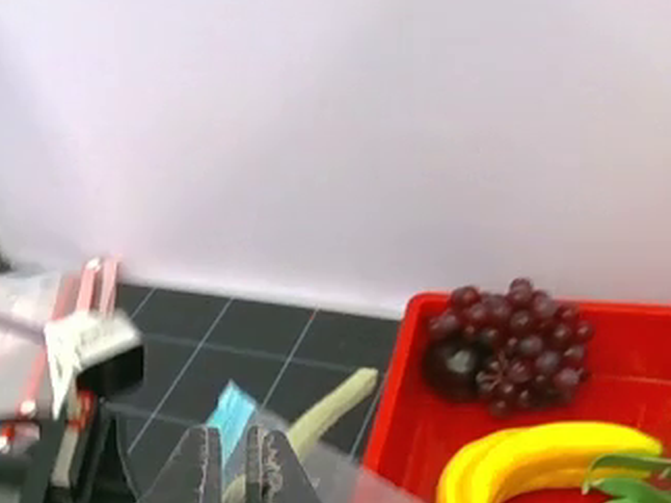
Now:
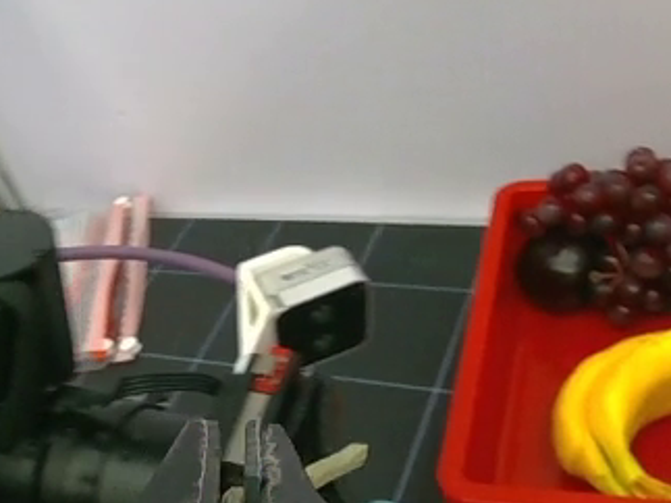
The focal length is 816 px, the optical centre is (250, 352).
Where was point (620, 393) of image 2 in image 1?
[487, 474]
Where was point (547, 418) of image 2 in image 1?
[434, 488]
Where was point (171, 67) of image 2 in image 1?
[150, 160]
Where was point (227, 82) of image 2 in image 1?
[197, 178]
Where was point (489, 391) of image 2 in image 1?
[391, 464]
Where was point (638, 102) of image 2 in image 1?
[526, 238]
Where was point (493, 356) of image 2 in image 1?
[396, 435]
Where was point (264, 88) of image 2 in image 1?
[228, 187]
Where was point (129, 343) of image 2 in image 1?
hidden
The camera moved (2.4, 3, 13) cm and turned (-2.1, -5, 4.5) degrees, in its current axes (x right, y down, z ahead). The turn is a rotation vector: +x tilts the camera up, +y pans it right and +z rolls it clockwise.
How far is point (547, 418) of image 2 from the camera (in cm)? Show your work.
In image 1: (434, 488)
Lens distortion: small
Without the rotation = (434, 488) rotated by (2.1, 5, -4.5) degrees = (519, 442)
Disparity in x = 519 - 547 = -28 px
Pixels from centre = 519 - 250 = 269 px
Depth = (focal length × move right - pixels from centre × move ahead) / disparity = (816 × 2.4 - 269 × 13) / (-28) = (1958.4 - 3497) / (-28) = -1538.6 / (-28) = 54.9 cm
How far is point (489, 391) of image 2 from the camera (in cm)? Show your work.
In image 1: (391, 464)
Lens distortion: small
Without the rotation = (391, 464) rotated by (2.1, 5, -4.5) degrees = (472, 421)
Disparity in y = 421 - 391 = 30 px
Pixels from centre = 421 - 352 = 69 px
Depth = (focal length × move down - pixels from centre × move ahead) / disparity = (816 × 3 - 69 × 13) / 30 = (2448 - 897) / 30 = 1551 / 30 = 51.7 cm
